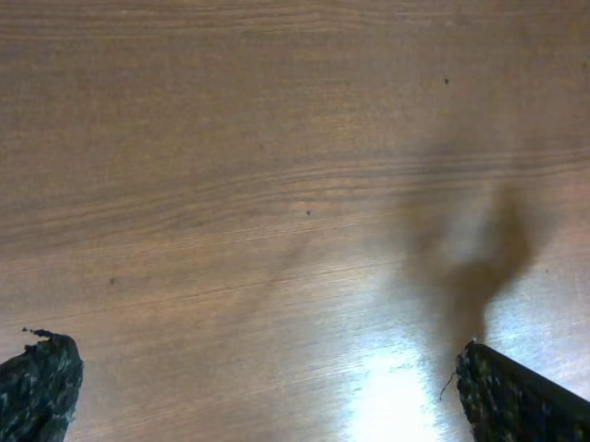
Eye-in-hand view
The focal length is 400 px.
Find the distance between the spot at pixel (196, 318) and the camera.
36.2 centimetres.
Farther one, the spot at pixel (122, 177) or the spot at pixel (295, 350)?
The spot at pixel (295, 350).
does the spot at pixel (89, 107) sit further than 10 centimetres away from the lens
Yes.
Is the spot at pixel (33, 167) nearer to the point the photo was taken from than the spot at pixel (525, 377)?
No.
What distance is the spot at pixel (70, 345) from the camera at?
9.0 centimetres.
